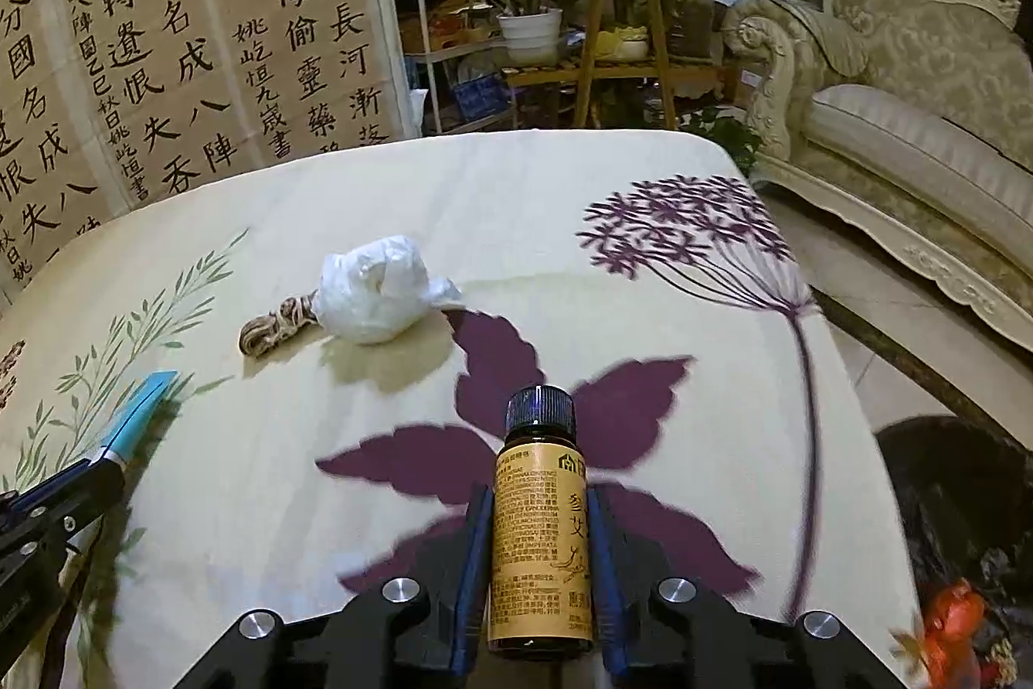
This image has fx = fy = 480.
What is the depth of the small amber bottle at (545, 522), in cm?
10.9
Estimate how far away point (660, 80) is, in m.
0.96
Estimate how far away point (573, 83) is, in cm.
99.5
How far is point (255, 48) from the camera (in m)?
0.59
